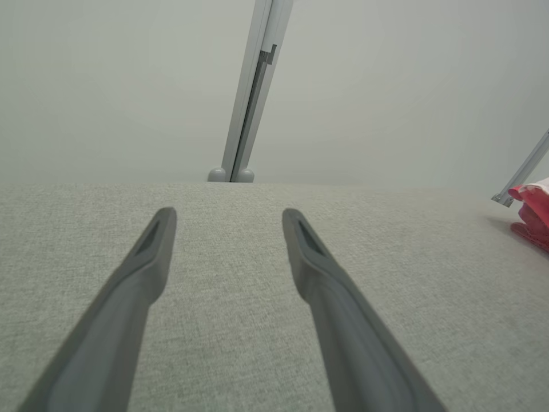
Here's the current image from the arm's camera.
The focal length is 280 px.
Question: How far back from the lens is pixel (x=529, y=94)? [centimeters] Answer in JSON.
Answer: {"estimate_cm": 87.3}

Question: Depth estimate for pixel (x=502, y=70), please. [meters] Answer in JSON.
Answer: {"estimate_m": 0.781}

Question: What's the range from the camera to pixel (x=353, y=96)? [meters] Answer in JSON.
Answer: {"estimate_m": 0.655}

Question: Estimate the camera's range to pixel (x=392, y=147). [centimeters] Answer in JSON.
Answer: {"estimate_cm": 79.4}

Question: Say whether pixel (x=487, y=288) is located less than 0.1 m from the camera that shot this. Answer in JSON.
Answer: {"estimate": false}

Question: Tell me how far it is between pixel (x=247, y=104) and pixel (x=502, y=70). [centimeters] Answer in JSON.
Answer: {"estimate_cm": 69.9}

